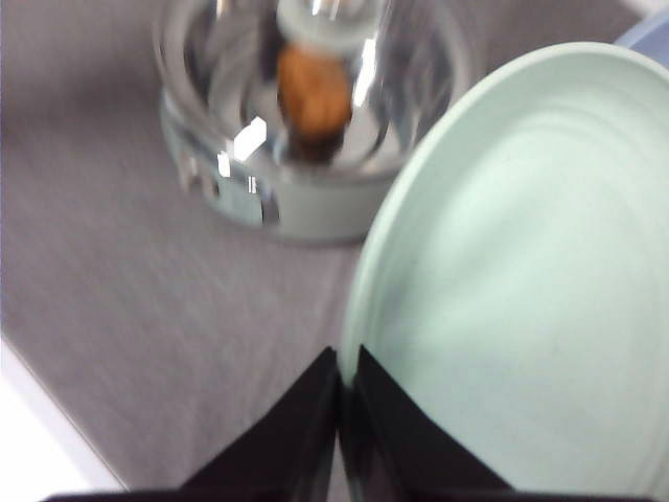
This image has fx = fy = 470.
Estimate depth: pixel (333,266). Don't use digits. Four hundred twenty-eight millimetres.
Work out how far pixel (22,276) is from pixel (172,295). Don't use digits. One hundred nineteen millimetres.
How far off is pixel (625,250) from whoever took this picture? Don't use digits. One hundred eighty-four millimetres.
